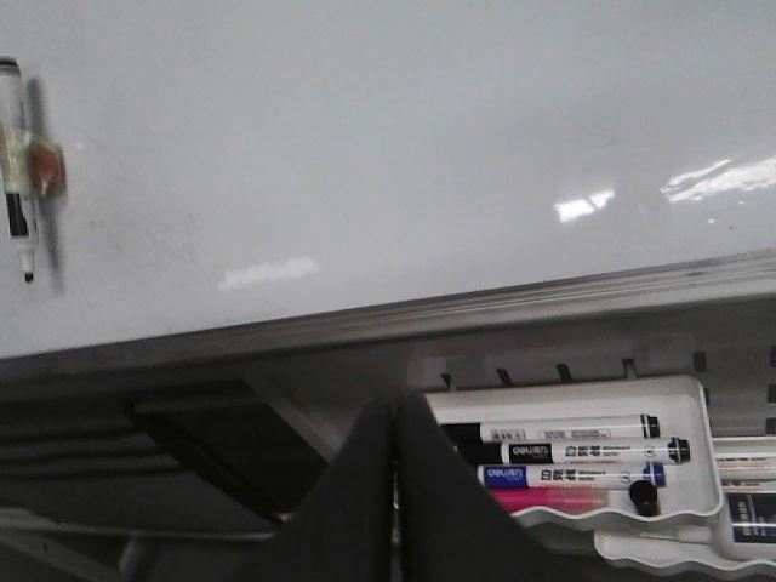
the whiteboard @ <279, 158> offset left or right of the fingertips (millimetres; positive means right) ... -58
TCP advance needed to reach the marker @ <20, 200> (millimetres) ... 268
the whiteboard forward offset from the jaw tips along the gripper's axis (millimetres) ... 222
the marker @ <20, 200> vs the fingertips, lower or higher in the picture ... higher
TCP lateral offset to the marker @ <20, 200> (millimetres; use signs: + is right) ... -227
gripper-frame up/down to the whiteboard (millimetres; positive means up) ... 20
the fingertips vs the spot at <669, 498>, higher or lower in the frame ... higher
